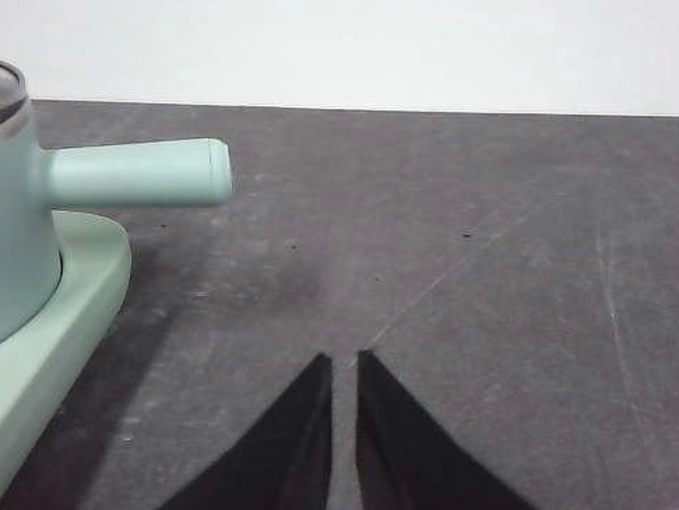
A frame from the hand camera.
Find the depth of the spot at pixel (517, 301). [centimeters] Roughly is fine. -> 39 cm
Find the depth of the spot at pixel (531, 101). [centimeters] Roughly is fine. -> 69 cm
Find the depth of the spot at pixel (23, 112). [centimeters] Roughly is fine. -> 26 cm
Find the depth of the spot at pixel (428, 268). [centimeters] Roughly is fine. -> 42 cm
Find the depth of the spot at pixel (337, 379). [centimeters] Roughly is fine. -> 33 cm
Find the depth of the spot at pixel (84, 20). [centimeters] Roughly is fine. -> 68 cm
